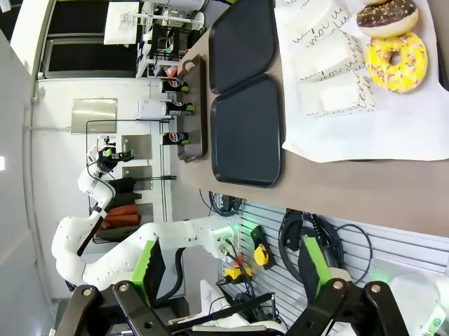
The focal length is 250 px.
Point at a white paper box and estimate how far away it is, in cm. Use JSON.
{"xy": [344, 94], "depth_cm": 33.2}
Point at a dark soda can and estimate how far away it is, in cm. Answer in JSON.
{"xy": [172, 108], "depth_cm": 92.2}
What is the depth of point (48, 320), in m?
3.420
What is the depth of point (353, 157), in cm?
35.4
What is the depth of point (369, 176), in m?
0.354
